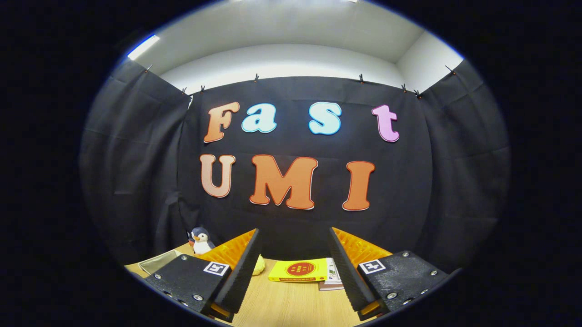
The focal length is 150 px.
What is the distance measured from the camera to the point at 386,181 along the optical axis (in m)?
0.746

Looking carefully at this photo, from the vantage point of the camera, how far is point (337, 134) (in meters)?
0.800

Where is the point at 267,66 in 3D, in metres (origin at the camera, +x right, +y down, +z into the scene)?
(-0.243, -1.012, 0.971)

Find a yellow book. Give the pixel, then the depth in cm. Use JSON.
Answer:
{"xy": [298, 271], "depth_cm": 54.0}

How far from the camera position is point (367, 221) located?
0.746 m

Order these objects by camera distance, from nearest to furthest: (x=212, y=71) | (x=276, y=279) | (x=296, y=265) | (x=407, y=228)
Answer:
(x=276, y=279)
(x=296, y=265)
(x=407, y=228)
(x=212, y=71)

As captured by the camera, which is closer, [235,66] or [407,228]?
[407,228]

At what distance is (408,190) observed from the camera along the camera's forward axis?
2.357ft

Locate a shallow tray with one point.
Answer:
[159, 261]

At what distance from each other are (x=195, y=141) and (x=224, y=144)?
0.330 meters

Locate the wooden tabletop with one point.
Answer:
[291,304]

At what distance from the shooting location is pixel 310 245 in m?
0.775

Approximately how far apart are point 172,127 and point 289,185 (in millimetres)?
1194

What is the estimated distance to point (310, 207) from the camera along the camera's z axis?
0.794 metres

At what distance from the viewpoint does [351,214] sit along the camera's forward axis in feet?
2.502

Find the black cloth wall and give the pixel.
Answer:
[136, 182]

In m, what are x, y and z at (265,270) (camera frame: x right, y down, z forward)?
(-0.158, 0.609, 0.597)

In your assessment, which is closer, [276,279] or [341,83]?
[276,279]

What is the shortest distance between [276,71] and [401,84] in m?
1.069

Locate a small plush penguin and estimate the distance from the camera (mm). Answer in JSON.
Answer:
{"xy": [200, 240], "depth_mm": 591}

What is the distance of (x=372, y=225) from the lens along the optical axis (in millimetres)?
739

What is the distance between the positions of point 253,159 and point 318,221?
559 mm
